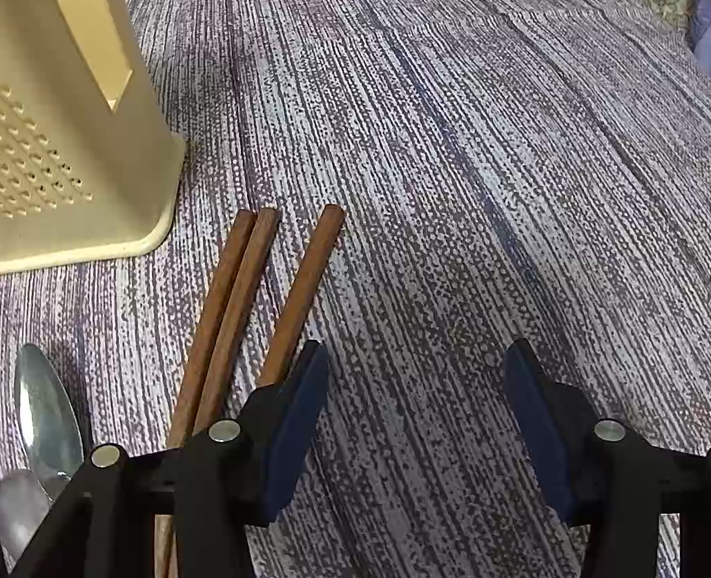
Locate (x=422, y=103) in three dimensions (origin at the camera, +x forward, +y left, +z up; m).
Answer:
(0.177, -0.029, 0.083)

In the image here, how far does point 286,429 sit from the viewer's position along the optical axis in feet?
0.271

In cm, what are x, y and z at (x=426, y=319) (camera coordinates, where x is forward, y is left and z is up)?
(13.6, -2.3, -1.0)

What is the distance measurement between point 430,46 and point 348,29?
0.159 feet

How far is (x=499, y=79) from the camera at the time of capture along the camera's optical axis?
180mm

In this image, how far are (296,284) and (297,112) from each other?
0.283 ft

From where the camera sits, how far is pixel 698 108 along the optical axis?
170 mm

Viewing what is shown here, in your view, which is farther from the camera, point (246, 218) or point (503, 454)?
point (246, 218)

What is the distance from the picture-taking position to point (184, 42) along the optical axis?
0.706 feet

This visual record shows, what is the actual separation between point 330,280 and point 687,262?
0.142m

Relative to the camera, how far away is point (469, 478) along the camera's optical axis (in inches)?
4.49

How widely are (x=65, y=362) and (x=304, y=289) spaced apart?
0.103m

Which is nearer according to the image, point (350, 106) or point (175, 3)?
point (350, 106)

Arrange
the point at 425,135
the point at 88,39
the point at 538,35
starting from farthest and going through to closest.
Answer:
1. the point at 538,35
2. the point at 425,135
3. the point at 88,39

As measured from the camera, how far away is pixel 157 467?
73 mm

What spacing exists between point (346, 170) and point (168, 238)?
3.02 inches

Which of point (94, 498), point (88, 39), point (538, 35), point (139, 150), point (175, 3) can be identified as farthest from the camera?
point (175, 3)

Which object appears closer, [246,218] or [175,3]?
[246,218]

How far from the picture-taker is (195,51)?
0.209m

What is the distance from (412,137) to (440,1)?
0.129 meters

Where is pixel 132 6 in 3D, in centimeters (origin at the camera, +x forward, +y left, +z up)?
(25.3, 19.3, 21.6)

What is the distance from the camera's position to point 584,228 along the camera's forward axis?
0.144m

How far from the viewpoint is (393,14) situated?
210 mm
